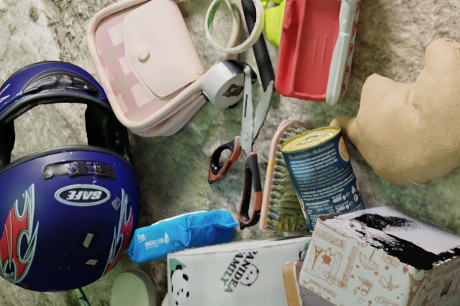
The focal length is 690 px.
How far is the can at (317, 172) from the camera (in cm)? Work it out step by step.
Edge pixels: (306, 131), (336, 214)
True size across the view ≈ 10.6 cm
Size in pixels = √((336 − 306)² + (214 − 131)²) = 88 px
Distance from the camera = focal length × true size / size in pixels = 690 × 10.6 / 88 = 83.1 cm
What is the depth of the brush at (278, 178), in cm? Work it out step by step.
Edge pixels: (284, 120), (283, 232)
True size across the view ≈ 14.4 cm
Size in pixels = √((284 − 283)² + (232 − 120)²) = 112 px
Distance from the camera = focal length × true size / size in pixels = 690 × 14.4 / 112 = 88.7 cm
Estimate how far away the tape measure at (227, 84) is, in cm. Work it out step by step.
Edge pixels: (225, 60), (225, 108)
True size across the view ≈ 6.5 cm
Size in pixels = 108 − 60 = 48 px
Distance from the camera = focal length × true size / size in pixels = 690 × 6.5 / 48 = 93.4 cm
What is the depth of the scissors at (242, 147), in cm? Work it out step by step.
Edge pixels: (254, 72), (239, 226)
True size across the view ≈ 20.5 cm
Size in pixels = √((254 − 239)² + (226 − 72)²) = 155 px
Distance from the camera = focal length × true size / size in pixels = 690 × 20.5 / 155 = 91.3 cm
